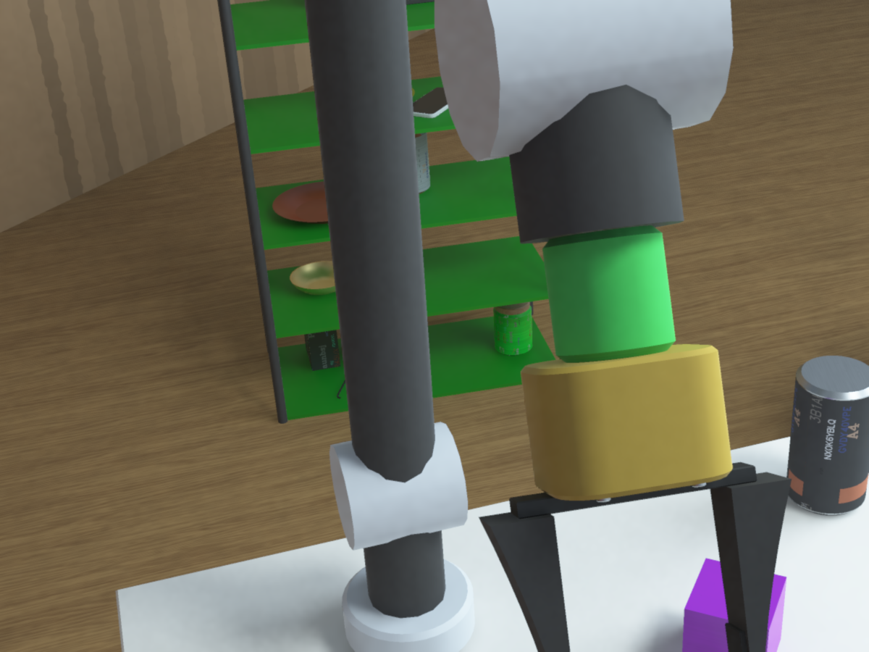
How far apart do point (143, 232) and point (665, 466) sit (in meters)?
3.12

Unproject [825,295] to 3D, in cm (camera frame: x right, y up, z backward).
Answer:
(88.6, 6.8, -287.8)

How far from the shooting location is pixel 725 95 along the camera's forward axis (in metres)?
4.09

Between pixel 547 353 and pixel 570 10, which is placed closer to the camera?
pixel 570 10

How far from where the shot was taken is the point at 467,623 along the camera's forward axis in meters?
0.95

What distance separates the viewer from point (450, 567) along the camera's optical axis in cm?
98.4

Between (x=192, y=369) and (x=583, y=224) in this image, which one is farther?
(x=192, y=369)

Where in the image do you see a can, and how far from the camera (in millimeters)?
(830,435), 1026 millimeters

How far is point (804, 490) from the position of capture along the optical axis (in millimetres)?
1063

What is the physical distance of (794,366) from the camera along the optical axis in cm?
262.0

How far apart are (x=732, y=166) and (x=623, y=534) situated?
8.759ft

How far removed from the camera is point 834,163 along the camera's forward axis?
11.637ft

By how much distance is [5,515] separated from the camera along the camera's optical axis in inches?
91.85

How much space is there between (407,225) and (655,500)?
429 millimetres

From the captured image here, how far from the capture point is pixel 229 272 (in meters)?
3.17

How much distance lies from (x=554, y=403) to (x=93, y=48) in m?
3.42

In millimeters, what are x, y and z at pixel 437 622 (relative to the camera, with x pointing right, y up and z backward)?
(2, -218, -931)

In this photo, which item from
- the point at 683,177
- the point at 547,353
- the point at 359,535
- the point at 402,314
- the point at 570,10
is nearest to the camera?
the point at 570,10
